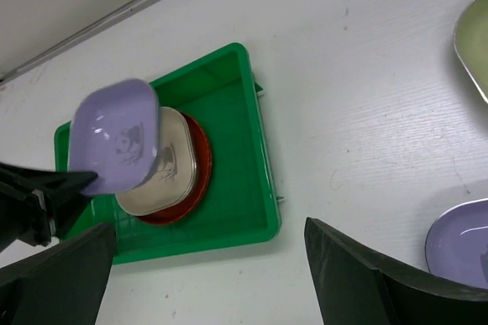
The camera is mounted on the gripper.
[request] What's the along-axis gap between the gripper tips and the round reddish-brown plate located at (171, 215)?
[reply] around 18.8 cm
[request] Under 80 cm from my fingertips to the light green dish located at (472, 26)? Write 1 for yes and 0 for no.
[reply] 1
[request] What left-right shift would put the TCP in line with the round reddish-brown plate?
[reply] left by 6.3 cm
